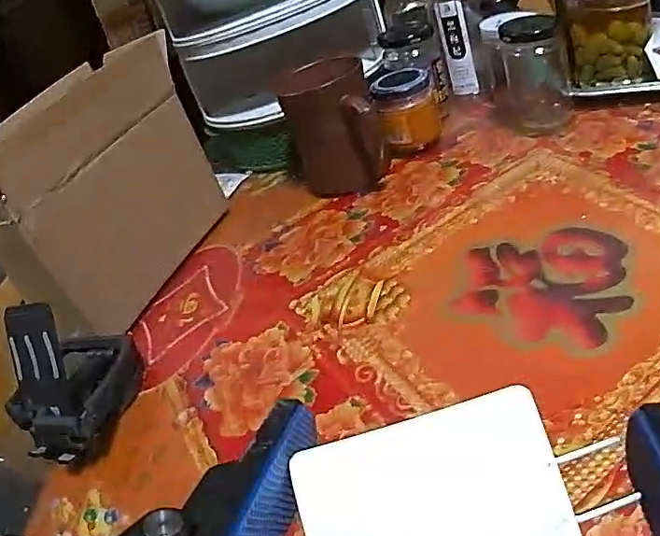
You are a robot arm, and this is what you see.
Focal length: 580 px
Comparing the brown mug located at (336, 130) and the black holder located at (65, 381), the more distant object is the brown mug.
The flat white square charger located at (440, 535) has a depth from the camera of 9.2 centimeters.
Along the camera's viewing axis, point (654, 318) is 31.1 centimeters out.
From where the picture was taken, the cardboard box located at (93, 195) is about 46.0 centimeters away.
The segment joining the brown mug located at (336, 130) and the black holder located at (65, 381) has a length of 31.4 centimeters.
